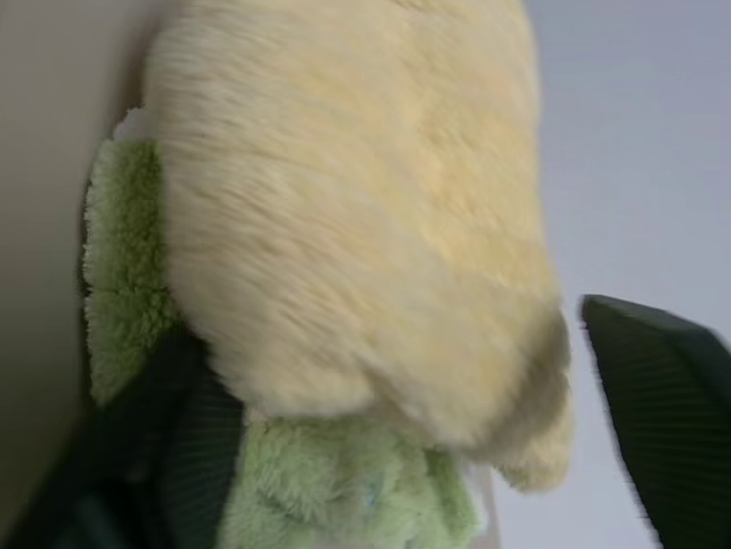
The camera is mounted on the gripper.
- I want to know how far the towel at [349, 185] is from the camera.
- 2.9 inches
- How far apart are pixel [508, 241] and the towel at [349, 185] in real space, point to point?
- 1.6 inches
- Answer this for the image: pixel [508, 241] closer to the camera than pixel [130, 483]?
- no
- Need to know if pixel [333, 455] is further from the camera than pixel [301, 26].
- yes
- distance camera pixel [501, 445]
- 3.6 inches
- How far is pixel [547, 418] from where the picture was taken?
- 3.8 inches
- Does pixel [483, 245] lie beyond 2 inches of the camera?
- yes
